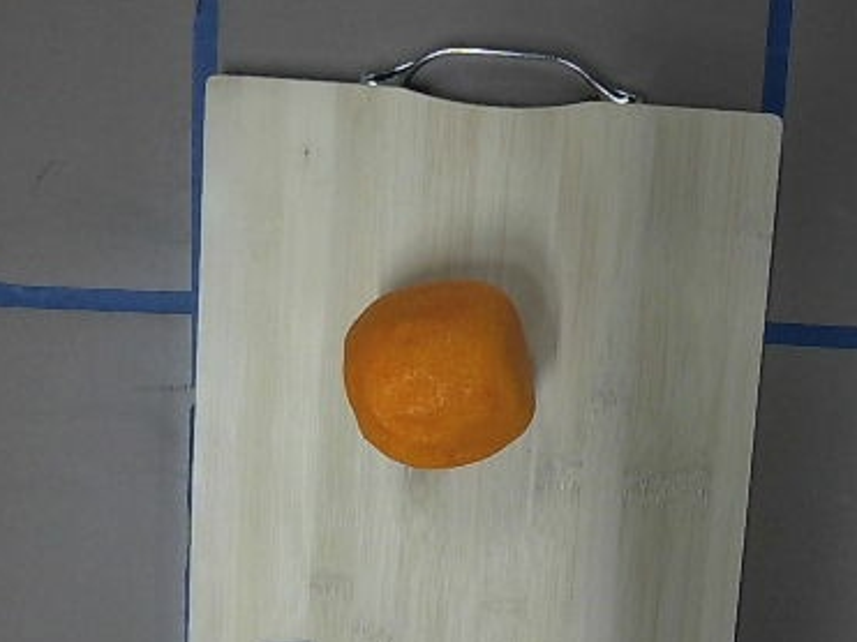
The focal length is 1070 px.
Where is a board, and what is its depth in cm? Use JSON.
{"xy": [613, 566], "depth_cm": 47.2}
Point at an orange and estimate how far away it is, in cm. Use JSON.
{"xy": [440, 377], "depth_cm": 39.8}
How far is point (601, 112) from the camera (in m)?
0.448
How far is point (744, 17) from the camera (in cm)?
45.1
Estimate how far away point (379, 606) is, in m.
0.473
